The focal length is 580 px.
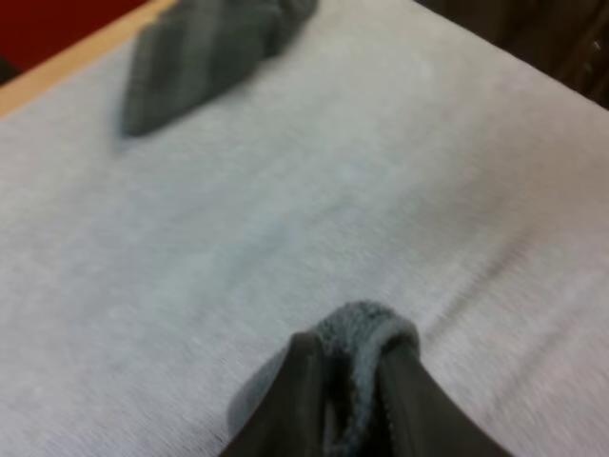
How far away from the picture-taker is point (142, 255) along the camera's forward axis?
408 millimetres

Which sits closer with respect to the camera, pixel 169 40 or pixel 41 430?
pixel 41 430

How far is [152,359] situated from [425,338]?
185 mm

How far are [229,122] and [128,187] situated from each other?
9.5 cm

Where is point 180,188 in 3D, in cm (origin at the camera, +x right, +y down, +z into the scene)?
(-10.2, -3.8, 43.5)

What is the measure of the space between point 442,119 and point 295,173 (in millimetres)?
139

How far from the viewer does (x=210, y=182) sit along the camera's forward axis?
44.0 cm

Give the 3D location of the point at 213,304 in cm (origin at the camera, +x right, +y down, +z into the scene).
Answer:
(-7.0, 4.5, 39.9)

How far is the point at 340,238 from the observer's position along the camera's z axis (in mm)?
432

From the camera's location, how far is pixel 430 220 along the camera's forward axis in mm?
447

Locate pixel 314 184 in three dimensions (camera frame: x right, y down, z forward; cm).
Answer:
(-0.1, -4.2, 45.0)

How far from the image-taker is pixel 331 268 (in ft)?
1.38

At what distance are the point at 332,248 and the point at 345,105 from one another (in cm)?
13.4

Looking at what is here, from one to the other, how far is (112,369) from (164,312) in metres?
0.05

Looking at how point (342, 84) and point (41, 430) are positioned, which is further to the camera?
point (342, 84)

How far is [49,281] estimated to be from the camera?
1.287 feet

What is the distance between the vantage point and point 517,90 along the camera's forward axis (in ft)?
1.69

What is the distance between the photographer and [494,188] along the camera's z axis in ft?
1.53

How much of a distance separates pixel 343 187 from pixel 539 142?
0.18 meters

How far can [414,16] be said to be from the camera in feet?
1.78
